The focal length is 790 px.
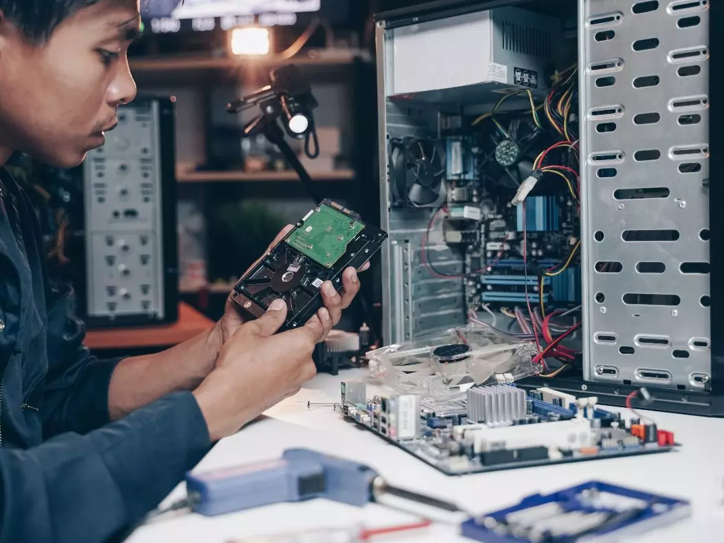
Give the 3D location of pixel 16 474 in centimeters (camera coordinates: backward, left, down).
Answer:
(-68, 30, 17)

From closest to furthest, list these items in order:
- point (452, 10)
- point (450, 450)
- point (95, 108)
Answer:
point (450, 450) < point (95, 108) < point (452, 10)

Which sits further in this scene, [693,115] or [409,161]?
[409,161]

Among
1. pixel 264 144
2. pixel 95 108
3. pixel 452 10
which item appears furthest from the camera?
pixel 264 144

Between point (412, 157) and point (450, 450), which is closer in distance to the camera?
point (450, 450)

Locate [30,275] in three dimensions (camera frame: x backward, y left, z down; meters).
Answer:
(-1.06, 0.45, 0.01)

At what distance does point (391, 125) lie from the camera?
1.34 m

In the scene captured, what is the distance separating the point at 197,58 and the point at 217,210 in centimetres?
67

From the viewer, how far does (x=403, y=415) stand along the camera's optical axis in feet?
2.81

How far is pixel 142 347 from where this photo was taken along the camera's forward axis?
2.03 metres

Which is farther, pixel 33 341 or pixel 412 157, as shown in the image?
pixel 412 157

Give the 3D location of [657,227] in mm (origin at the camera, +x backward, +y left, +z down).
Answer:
(-1039, -382, -58)

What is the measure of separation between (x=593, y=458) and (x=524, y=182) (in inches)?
20.9

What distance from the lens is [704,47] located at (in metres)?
0.99

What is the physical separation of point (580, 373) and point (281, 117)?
2.34ft

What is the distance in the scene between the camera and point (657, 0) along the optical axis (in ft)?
3.38

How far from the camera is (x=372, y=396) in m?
1.12

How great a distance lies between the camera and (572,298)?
126 cm

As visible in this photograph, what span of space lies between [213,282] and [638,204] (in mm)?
2684

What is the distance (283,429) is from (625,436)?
15.2 inches

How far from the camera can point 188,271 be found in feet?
11.5

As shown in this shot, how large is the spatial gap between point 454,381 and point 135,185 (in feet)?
4.14

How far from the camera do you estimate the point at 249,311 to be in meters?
1.11
